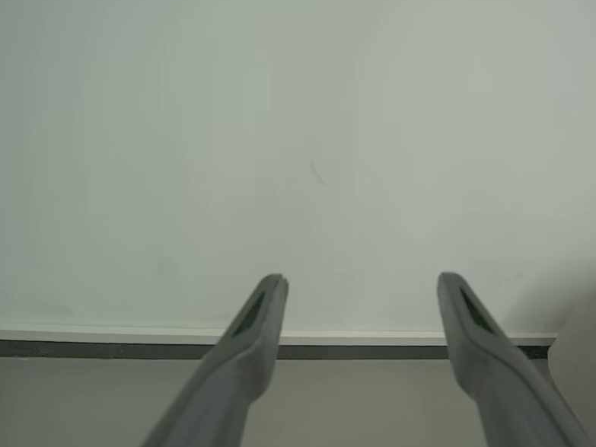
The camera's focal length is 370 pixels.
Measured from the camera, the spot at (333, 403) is 61.3 centimeters away.
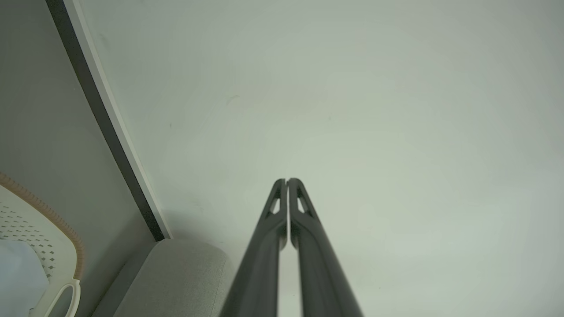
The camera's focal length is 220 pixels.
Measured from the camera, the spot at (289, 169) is 64.1 centimeters away.
